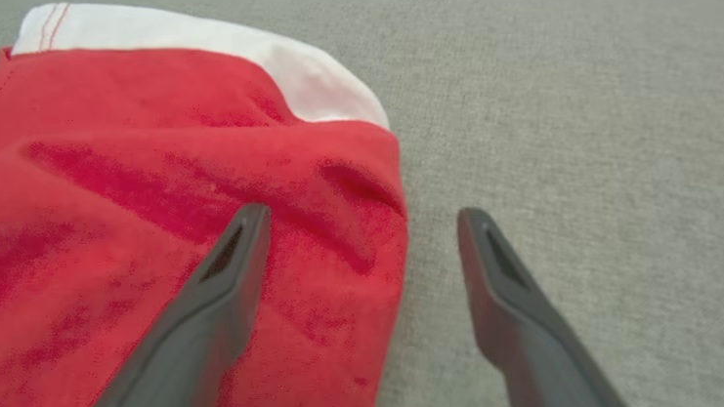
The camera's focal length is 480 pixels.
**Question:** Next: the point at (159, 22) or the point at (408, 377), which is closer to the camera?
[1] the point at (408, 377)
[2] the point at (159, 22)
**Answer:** [1]

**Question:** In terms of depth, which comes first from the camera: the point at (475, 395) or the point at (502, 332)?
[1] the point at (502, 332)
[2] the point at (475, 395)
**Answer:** [1]

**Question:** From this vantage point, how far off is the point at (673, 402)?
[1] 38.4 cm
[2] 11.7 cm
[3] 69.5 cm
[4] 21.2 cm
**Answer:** [2]

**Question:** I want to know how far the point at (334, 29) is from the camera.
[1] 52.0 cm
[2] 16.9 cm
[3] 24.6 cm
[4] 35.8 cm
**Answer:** [3]

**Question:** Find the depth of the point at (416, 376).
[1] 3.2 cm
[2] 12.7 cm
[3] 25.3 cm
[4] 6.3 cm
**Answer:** [2]

